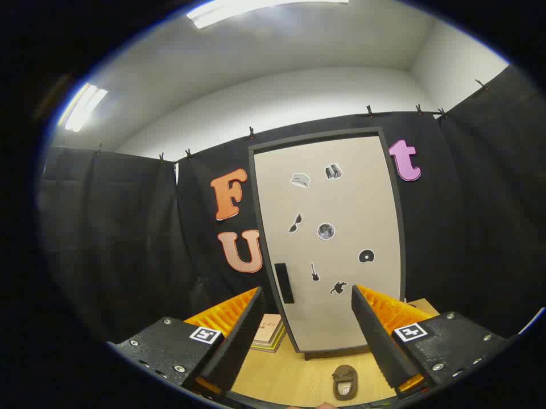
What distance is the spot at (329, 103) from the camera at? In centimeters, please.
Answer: around 122.8 cm
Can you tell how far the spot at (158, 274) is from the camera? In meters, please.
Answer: around 0.931 m
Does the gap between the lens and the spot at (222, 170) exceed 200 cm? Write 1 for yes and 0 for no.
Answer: 0
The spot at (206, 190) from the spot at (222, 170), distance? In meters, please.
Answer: around 0.190 m
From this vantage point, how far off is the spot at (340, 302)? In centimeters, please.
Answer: around 42.0 cm
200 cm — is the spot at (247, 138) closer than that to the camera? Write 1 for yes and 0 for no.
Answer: 1
